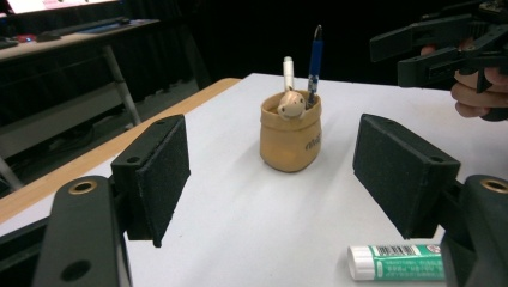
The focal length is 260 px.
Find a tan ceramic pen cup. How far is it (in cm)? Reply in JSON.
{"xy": [290, 140], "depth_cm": 30.1}
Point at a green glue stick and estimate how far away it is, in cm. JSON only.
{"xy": [380, 262], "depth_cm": 19.1}
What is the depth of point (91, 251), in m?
0.052
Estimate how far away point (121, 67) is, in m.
2.176
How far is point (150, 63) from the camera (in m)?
2.407
